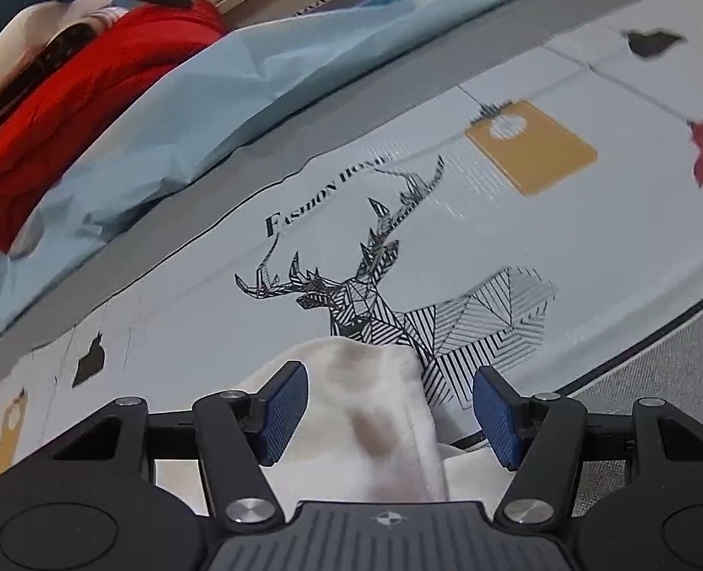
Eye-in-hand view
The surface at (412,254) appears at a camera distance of 292 millimeters.
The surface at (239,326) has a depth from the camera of 337 millimeters.
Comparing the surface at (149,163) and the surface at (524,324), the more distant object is the surface at (149,163).
